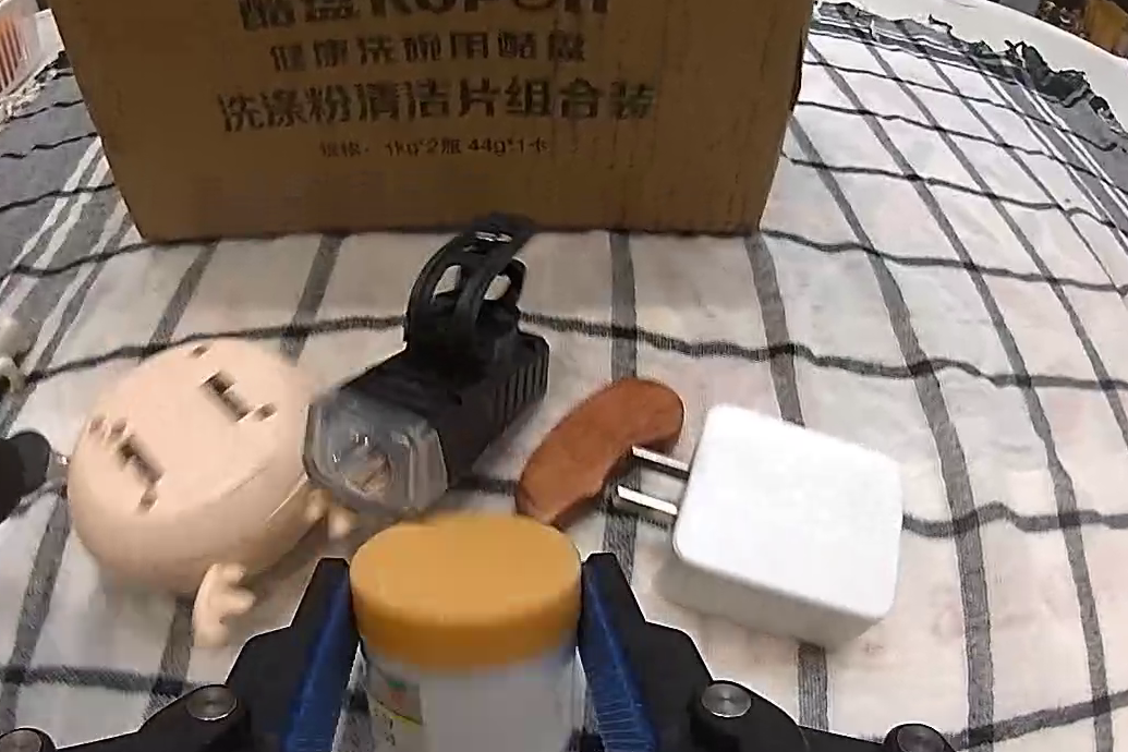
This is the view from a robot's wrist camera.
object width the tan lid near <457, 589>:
3.7 centimeters
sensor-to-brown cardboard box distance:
16.0 centimeters
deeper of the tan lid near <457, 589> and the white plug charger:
the white plug charger
